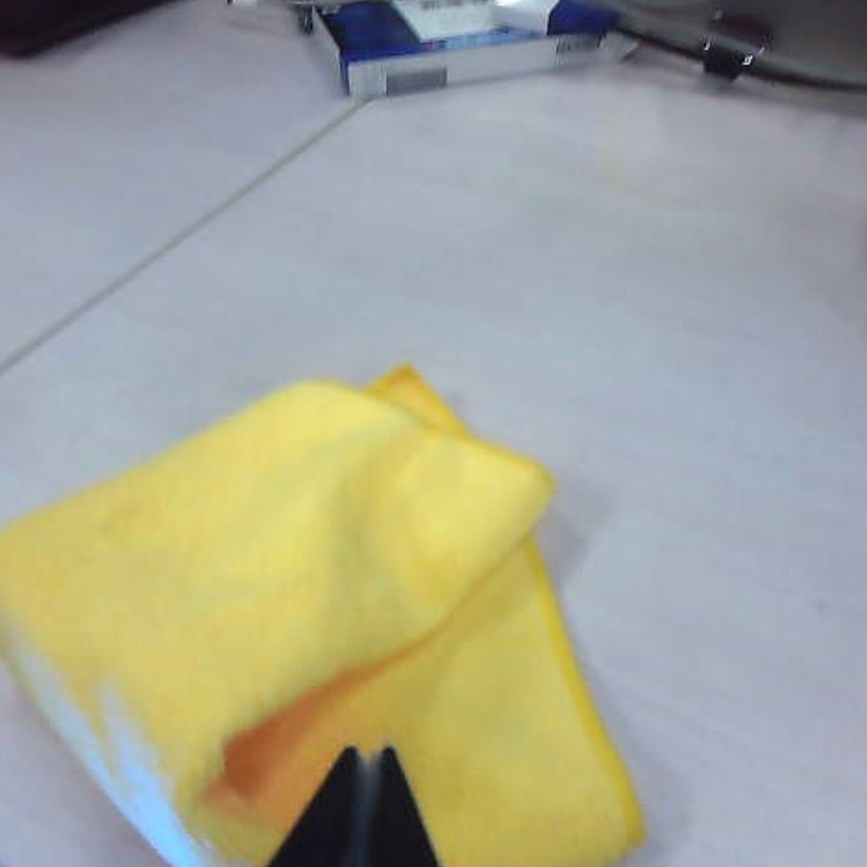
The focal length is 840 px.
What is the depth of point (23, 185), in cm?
45.2
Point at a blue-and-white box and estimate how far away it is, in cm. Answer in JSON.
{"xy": [461, 41], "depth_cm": 53.2}
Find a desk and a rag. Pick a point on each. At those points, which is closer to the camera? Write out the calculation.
Desk: pixel (729, 359), depth ≈ 35.3 cm
Rag: pixel (304, 601), depth ≈ 21.0 cm
Comparison: 21.0 < 35.3
Closer to the camera: rag
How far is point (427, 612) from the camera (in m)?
0.245
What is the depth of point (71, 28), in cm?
58.7
